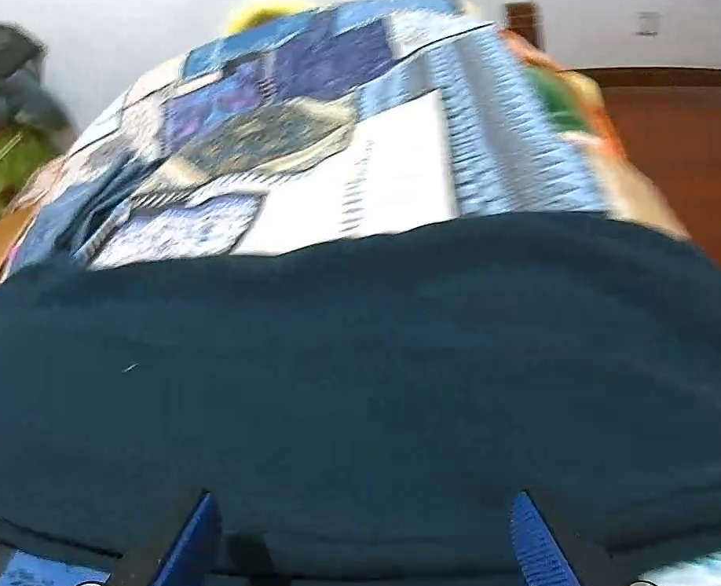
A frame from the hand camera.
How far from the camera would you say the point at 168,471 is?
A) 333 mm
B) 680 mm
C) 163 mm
C
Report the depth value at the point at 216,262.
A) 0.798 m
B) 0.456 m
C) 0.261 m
C
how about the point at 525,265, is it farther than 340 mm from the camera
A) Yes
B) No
B
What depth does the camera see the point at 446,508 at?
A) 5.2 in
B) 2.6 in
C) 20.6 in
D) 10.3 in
A
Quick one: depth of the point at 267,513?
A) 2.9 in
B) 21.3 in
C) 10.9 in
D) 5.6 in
D
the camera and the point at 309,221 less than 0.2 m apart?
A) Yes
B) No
B
